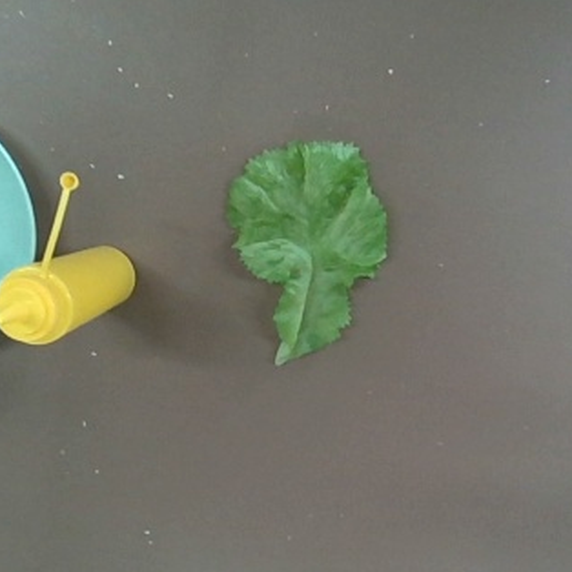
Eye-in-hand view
Prompt: Which is the far one, the leaf or the yellow squeeze bottle? Answer in a sentence.
Response: Of the leaf and the yellow squeeze bottle, the one with the larger depth is the leaf.

Prompt: width of the leaf (cm)? Answer in a sentence.
Response: The span of the leaf from edge to edge is 10.9 cm.

Prompt: In the actual world, the yellow squeeze bottle at column 50, row 297 is how far from the leaf at column 305, row 212 (cm)? Answer in a sentence.
Response: The leaf at column 305, row 212 lies at a distance from the yellow squeeze bottle at column 50, row 297 of about 20.4 cm.

